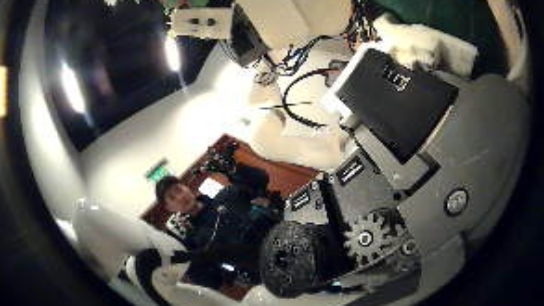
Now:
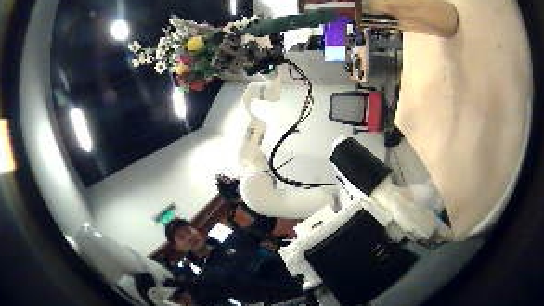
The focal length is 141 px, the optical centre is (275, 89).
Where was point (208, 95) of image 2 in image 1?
[202, 51]
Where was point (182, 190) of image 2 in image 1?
[176, 144]
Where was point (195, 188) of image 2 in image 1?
[189, 142]
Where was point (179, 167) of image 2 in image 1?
[172, 122]
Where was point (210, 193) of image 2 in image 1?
[203, 147]
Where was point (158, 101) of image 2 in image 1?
[152, 54]
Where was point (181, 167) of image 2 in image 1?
[174, 122]
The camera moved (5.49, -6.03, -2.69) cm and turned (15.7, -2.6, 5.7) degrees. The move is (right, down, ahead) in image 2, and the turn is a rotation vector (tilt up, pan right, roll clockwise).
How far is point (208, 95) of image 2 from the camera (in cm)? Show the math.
Match in image 1: (202, 51)
Lens distortion: too large to triangulate
Depth by eye ≈ 317.2 cm
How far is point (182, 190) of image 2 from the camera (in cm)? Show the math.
Match in image 1: (176, 144)
Lens distortion: too large to triangulate
Depth by eye ≈ 125.1 cm
